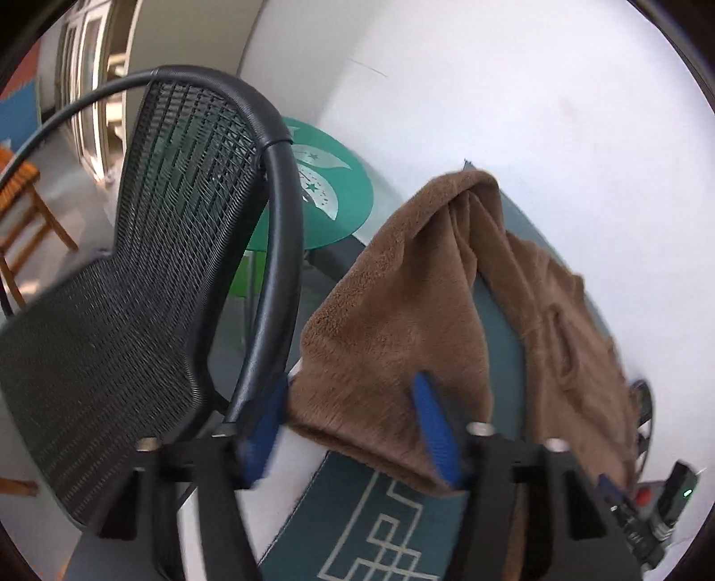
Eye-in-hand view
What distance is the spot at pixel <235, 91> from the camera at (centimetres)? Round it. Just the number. 16
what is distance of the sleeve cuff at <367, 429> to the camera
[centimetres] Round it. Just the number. 11
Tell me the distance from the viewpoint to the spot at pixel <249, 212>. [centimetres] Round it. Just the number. 20
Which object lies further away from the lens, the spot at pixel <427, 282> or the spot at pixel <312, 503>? spot at pixel <427, 282>
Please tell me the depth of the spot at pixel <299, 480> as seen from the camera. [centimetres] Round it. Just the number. 10
